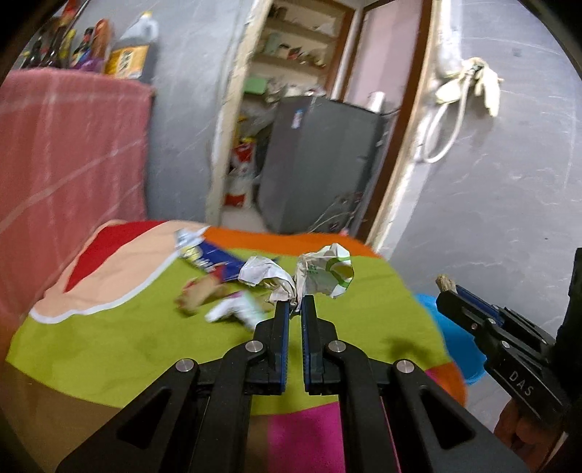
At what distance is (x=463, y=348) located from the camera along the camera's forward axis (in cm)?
37.7

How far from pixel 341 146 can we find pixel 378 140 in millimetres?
237

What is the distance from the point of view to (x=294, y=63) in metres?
1.428

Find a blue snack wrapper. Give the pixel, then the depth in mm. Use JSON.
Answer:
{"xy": [209, 258], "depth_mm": 257}

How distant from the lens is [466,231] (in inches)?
25.53

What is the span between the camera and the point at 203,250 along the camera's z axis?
26.3 centimetres

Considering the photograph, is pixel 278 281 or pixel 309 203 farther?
pixel 309 203

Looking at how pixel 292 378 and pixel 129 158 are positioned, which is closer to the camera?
pixel 292 378

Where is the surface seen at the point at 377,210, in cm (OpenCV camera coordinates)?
(38.5, -15.7, 95.1)

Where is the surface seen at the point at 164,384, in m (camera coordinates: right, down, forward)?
(-0.041, 0.044, 0.053)

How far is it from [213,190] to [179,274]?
48.7 cm

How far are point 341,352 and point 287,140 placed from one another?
1.201 meters

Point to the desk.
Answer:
(108,338)

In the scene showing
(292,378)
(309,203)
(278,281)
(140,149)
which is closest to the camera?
(278,281)

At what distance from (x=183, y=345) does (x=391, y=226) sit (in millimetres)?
975

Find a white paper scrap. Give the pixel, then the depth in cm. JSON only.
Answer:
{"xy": [232, 310], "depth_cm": 20.2}

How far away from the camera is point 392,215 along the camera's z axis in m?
0.920

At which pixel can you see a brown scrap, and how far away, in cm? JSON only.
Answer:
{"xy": [196, 297], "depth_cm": 20.3}

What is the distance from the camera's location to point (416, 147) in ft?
2.477

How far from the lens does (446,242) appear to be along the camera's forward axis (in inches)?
29.16

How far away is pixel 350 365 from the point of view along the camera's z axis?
0.217 feet
